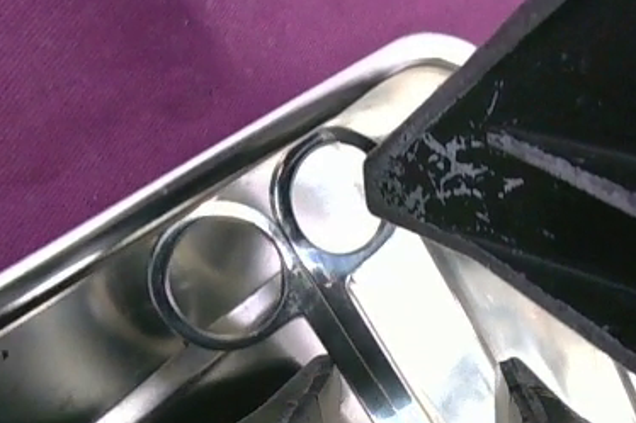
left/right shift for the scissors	Left 2.4 centimetres
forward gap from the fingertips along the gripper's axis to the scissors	1.6 centimetres
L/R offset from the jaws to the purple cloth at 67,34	Left 6.6 centimetres
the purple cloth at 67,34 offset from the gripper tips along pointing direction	3.4 centimetres
